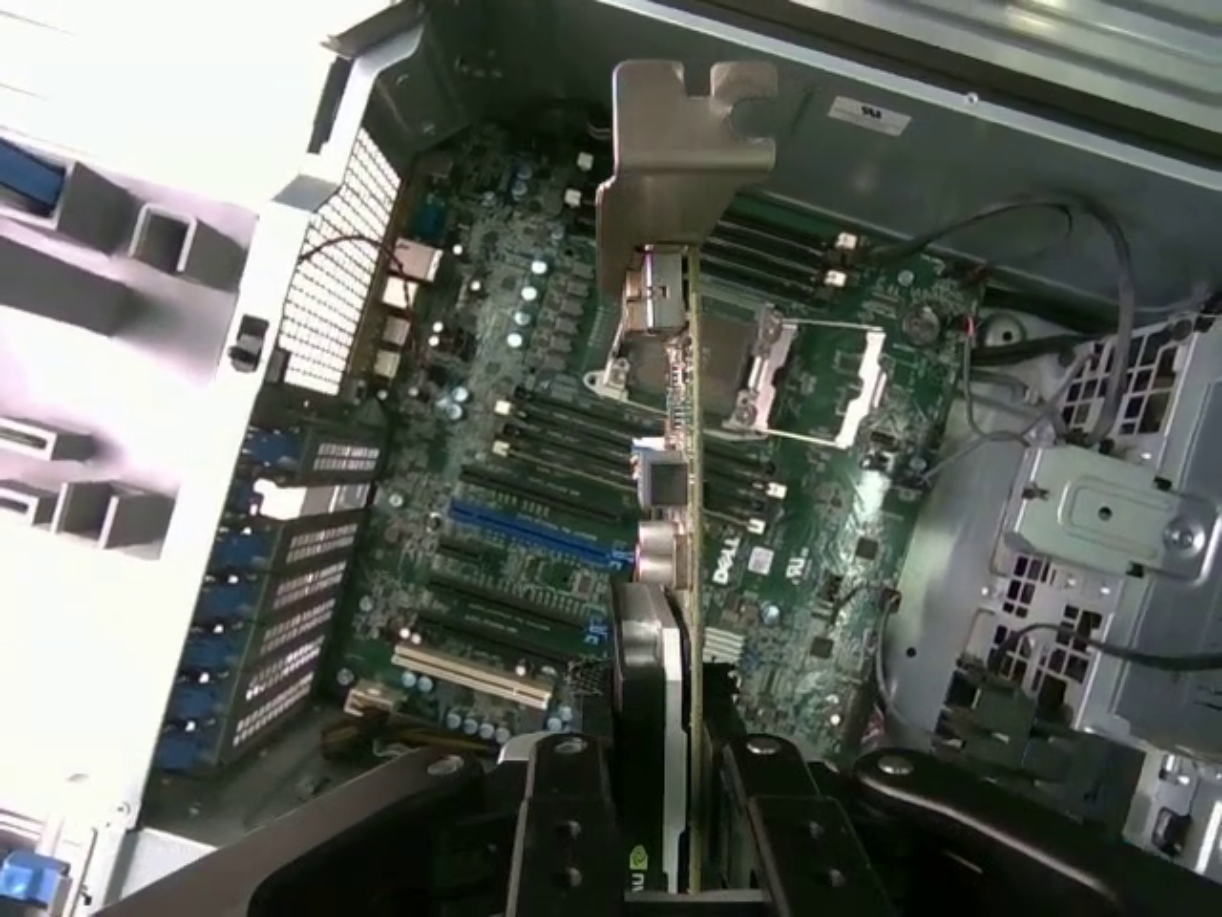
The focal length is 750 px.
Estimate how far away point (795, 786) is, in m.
0.10
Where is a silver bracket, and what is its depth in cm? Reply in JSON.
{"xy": [1093, 511], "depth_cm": 32.8}
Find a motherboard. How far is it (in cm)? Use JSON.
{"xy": [520, 402], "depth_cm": 39.8}
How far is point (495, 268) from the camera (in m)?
0.41
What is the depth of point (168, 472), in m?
0.42
